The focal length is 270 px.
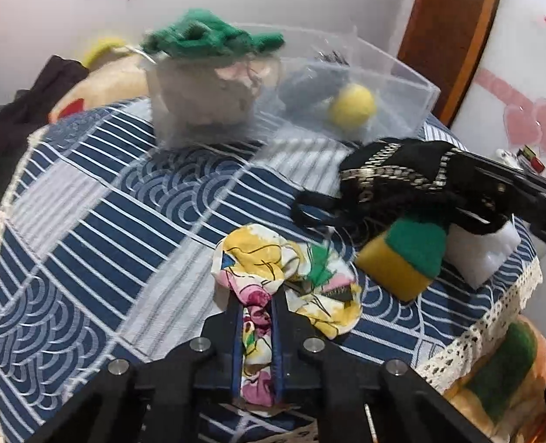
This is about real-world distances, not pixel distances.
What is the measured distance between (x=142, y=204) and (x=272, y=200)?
87 millimetres

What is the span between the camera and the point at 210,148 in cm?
20.2

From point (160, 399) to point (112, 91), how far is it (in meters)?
0.564

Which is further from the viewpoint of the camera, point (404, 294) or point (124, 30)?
point (124, 30)

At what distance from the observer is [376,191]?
0.141m

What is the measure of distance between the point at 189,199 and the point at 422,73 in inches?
88.98

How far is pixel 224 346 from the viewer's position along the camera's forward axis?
79 millimetres

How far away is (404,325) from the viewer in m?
0.133

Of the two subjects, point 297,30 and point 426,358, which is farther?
point 297,30

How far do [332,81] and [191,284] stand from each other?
0.563 ft

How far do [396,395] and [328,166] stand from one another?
0.589 ft

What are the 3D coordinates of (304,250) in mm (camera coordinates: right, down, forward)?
(16, 14, 134)

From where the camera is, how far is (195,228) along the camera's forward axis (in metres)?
0.157

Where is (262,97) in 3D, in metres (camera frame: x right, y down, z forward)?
(-0.007, -0.091, 0.180)

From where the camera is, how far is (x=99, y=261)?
130 millimetres

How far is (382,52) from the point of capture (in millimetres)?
255

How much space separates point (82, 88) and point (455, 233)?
0.673m

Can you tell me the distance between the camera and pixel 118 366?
60 mm

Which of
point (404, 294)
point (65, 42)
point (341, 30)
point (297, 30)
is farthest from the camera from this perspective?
point (341, 30)

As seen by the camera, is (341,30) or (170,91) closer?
(170,91)

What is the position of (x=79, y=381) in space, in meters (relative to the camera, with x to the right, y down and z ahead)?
(-0.092, 0.078, 0.087)

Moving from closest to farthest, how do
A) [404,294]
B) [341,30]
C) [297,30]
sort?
[404,294]
[297,30]
[341,30]

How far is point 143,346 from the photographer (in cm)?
10.8
